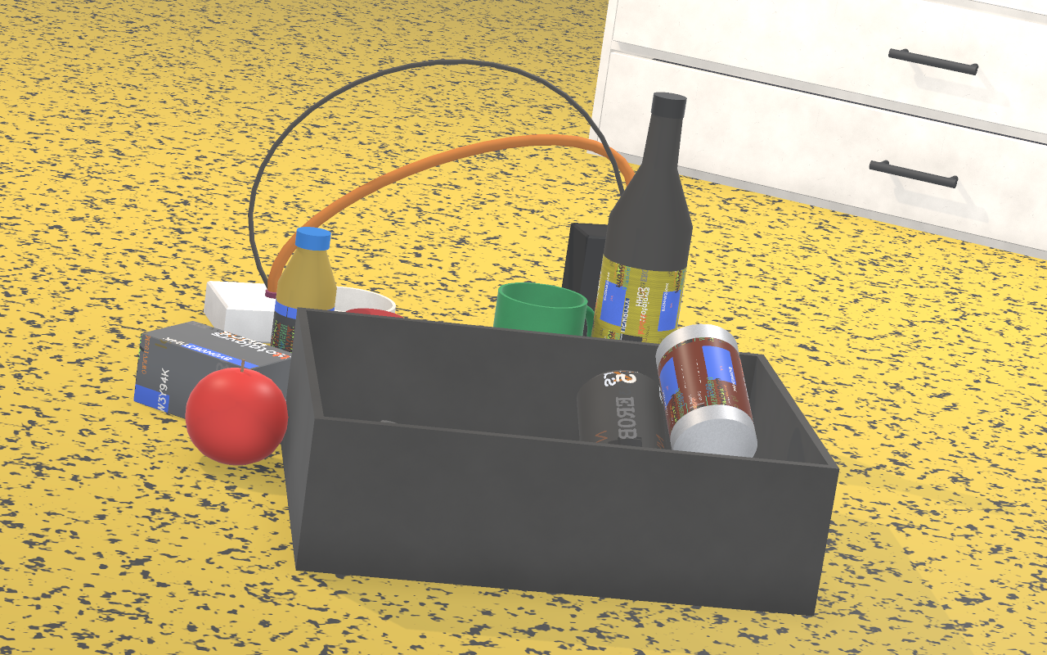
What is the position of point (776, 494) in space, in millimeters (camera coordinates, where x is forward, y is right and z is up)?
(2259, 192, -126)

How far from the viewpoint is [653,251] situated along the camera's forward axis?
8.676 feet

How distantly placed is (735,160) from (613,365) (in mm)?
1243

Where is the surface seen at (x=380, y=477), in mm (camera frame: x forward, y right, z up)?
(2218, -106, -112)

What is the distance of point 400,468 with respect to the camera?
2218 mm

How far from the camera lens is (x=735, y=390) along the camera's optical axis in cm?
232.7

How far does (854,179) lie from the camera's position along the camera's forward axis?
3667 millimetres

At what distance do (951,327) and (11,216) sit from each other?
1.009 m

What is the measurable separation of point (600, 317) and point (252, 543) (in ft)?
1.708

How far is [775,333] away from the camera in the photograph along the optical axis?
3088 mm

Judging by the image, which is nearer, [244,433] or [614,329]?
[244,433]

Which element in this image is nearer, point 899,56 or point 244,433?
point 244,433

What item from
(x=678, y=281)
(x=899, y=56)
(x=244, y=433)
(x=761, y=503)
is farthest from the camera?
(x=899, y=56)

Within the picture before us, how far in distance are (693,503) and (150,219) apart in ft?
3.607

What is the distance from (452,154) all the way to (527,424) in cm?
44.5

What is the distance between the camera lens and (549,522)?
2.244 meters

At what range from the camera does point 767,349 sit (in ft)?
9.923

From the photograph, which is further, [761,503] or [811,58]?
[811,58]

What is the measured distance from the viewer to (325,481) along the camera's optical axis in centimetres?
221.4

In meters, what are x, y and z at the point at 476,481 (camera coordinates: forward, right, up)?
(2.228, -0.035, -0.115)

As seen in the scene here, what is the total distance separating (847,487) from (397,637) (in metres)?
0.618

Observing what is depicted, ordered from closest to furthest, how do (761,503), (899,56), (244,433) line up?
(761,503)
(244,433)
(899,56)

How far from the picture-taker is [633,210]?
2.646 meters
